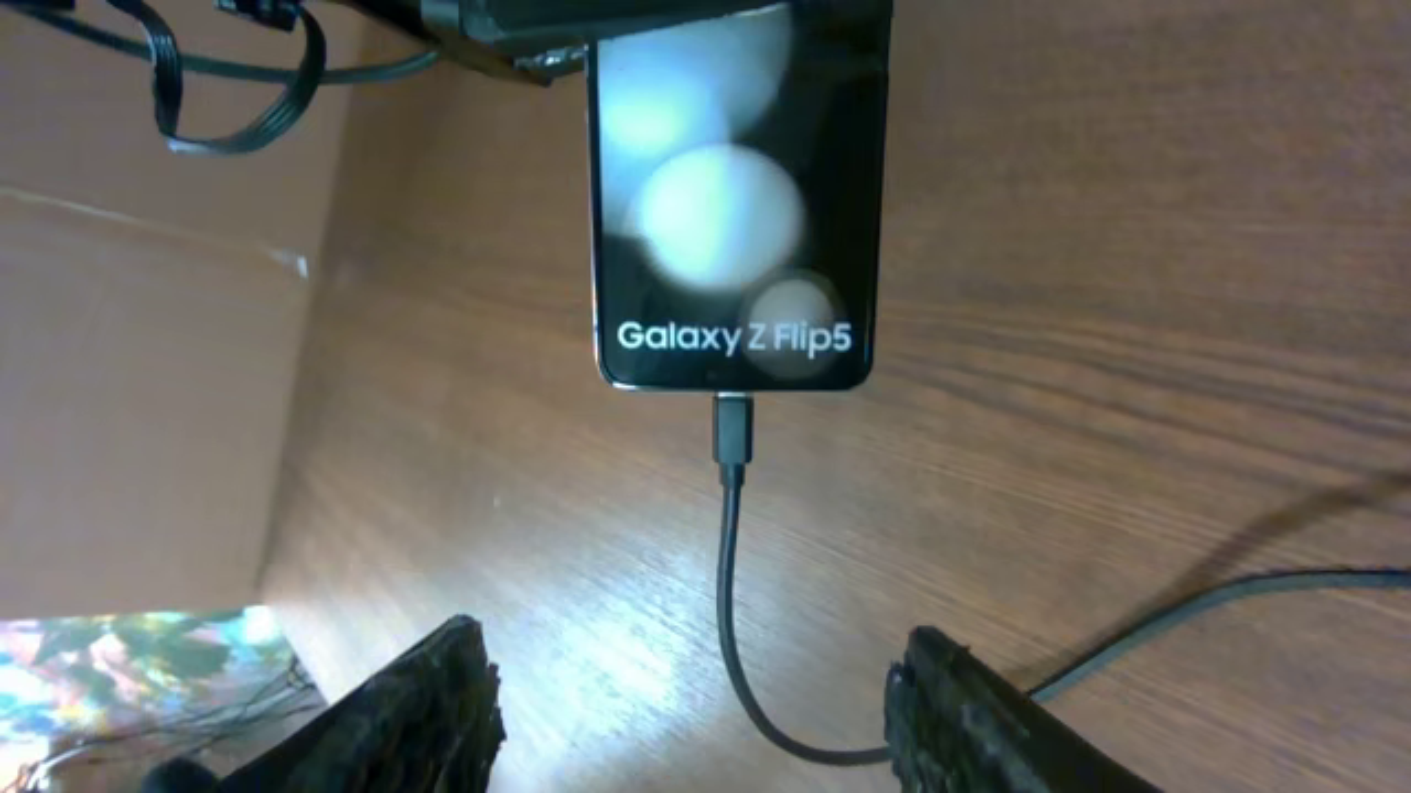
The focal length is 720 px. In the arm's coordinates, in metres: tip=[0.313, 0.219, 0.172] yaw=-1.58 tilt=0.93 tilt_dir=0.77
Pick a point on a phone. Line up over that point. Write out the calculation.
Phone: at (737, 100)
Spot straight below the gripper: (1099, 582)
Offset right in the picture ~ -0.030 m
Offset up in the picture ~ 0.115 m
Picture right, in the arm's axes = (cos(yaw), sin(yaw)) = (cos(-1.58), sin(-1.58)) = (-0.009, -1.000)
Picture up, in the arm's axes = (-sin(yaw), cos(yaw)) = (1.000, -0.009)
Move = offset right * picture right + offset up * picture up = -0.030 * (-0.009, -1.000) + 0.115 * (1.000, -0.009) = (0.115, 0.029) m
Goal = tip + move = (0.313, 0.219) + (0.115, 0.029) = (0.428, 0.248) m
Distance to move = sqrt(0.115**2 + 0.029**2) = 0.119 m
Lined up already (within 0.02 m)? 0.119 >= 0.02, so no
